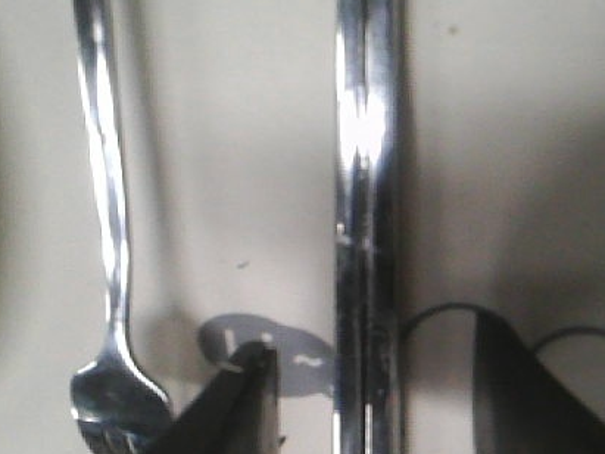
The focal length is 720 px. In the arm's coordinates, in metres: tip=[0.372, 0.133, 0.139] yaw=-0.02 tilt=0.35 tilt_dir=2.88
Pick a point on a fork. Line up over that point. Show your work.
Fork: at (119, 404)
Where the gripper would land: (418, 337)
Offset right in the picture ≈ -0.059 m
Offset up in the picture ≈ -0.016 m
Picture right, in the arm's axes = (cos(yaw), sin(yaw)) = (cos(-0.02), sin(-0.02)) = (1.000, -0.020)
Picture up, in the arm's axes = (-sin(yaw), cos(yaw)) = (0.020, 1.000)
Move = offset right · picture right + offset up · picture up = -0.059 · (1.000, -0.020) + (-0.016) · (0.020, 1.000) = (-0.059, -0.015) m
Goal = tip + move = (0.372, 0.133) + (-0.059, -0.015) = (0.313, 0.118) m
Distance to move = √((-0.059)² + (-0.015)²) = 0.061 m
Lined up to begin with (within 0.02 m)? 0.061 ≥ 0.02, so no
